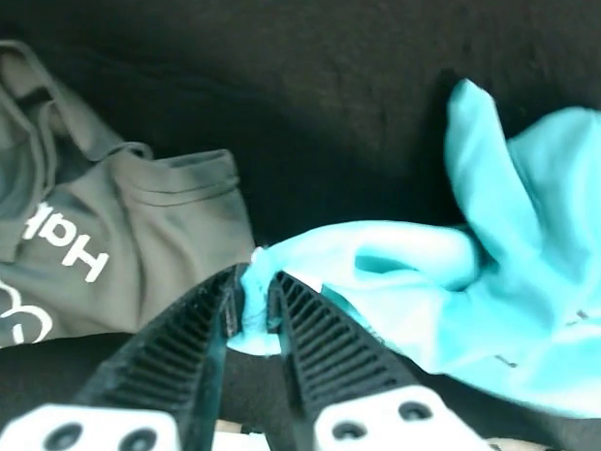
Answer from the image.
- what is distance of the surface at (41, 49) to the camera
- 243 millimetres
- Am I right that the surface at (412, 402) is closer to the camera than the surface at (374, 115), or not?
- yes
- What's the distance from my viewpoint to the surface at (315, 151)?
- 247 millimetres
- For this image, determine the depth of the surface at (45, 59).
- 244 millimetres
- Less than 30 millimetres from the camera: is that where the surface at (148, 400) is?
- no
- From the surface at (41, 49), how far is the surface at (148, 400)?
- 238 millimetres
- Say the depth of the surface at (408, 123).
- 244 millimetres
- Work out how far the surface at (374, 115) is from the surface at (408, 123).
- 19 millimetres
